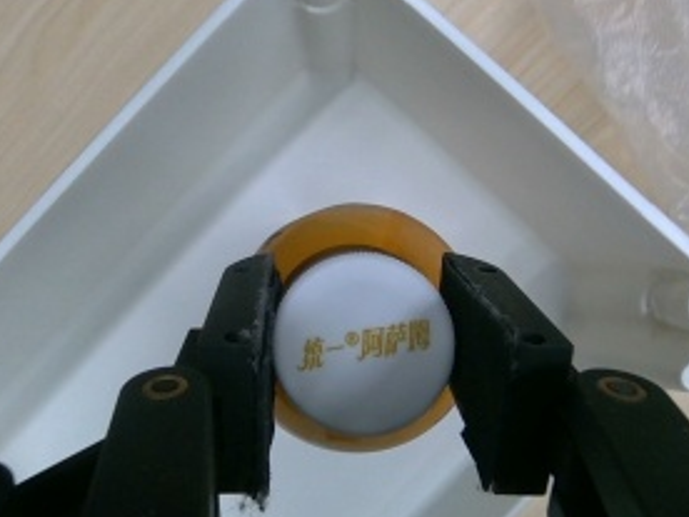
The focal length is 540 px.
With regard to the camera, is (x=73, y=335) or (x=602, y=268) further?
(x=73, y=335)

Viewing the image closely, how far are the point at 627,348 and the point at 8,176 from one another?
287 millimetres

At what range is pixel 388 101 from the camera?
0.826ft

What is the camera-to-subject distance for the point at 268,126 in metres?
0.254

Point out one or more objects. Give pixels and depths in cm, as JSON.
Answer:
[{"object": "white-capped amber plastic bottle", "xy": [358, 328], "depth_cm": 9.1}, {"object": "shallow white plastic tray", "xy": [535, 128], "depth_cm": 17.9}]

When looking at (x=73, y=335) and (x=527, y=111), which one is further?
(x=73, y=335)

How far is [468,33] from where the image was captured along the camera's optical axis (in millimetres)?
259

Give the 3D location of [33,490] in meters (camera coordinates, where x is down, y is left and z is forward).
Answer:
(0.027, 0.036, 0.060)

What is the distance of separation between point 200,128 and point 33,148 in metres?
0.104

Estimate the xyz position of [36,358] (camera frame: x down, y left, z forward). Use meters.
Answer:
(0.047, 0.147, 0.247)

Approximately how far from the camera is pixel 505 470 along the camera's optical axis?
0.080 metres

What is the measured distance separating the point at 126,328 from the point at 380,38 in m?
0.173

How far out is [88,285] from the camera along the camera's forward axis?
239 mm

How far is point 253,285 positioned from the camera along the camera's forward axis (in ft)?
0.308

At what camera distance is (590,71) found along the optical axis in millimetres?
204

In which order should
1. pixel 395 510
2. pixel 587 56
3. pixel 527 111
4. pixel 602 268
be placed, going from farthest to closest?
pixel 395 510
pixel 602 268
pixel 587 56
pixel 527 111

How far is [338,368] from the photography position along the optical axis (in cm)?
9.0

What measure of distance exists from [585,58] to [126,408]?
0.665 ft
